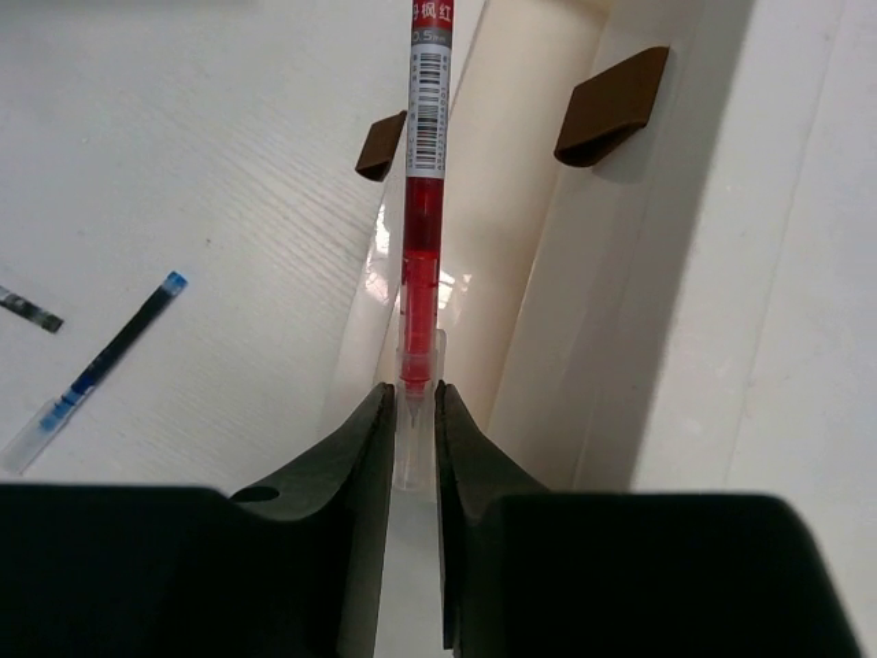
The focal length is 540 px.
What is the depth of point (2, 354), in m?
0.298
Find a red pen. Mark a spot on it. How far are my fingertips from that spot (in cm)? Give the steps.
Where the fingertips would meet: pixel (416, 396), depth ≈ 14.9 cm
Red pen: pixel (425, 61), depth ≈ 14.0 cm
Ahead = object depth − fingertip depth = 14.0 − 14.9 = -0.9 cm
Right of the fingertips ≈ 0.3 cm
Down from the fingertips ≈ -8.9 cm
Straight-line distance = √(ahead² + right² + down²) = √((-0.9)² + 0.3² + (-8.9)²) = 9.0 cm
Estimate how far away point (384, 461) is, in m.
0.113
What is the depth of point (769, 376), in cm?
9.6
